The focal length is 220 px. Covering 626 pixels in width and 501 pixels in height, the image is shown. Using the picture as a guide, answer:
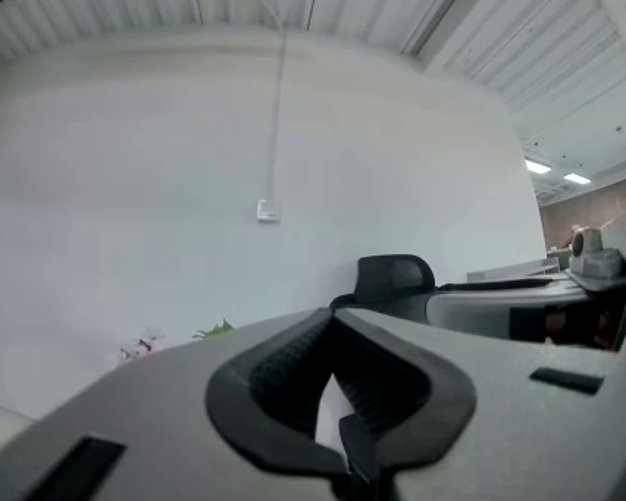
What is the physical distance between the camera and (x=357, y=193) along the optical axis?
3.196 ft

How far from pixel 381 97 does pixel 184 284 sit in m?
1.393

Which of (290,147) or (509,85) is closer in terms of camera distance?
(290,147)

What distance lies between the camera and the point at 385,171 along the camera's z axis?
3.317ft

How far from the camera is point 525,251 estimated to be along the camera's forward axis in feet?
3.745

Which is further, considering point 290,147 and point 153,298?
point 290,147

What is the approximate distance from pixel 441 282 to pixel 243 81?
1465 millimetres

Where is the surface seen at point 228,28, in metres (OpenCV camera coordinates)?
(-0.597, -1.392, 0.954)

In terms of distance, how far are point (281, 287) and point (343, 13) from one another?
5.463 ft

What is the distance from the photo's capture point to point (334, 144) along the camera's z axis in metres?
0.981

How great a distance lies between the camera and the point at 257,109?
937mm

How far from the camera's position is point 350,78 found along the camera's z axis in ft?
3.433

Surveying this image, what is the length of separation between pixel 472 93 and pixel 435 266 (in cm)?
154.0

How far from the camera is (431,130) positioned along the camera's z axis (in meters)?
1.101

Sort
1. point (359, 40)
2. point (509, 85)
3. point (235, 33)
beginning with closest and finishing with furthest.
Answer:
point (235, 33) → point (359, 40) → point (509, 85)

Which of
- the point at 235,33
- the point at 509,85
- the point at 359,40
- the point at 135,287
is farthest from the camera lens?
the point at 509,85

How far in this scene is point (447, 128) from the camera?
44.39 inches

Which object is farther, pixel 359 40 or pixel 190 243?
pixel 359 40

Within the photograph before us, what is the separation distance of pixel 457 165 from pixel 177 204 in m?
1.502

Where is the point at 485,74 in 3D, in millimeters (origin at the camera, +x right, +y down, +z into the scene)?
(1540, -1508, 1224)

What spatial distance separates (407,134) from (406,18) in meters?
0.890

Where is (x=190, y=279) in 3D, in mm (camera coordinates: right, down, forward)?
(-478, 127, 832)

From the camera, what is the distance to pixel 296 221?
918 millimetres
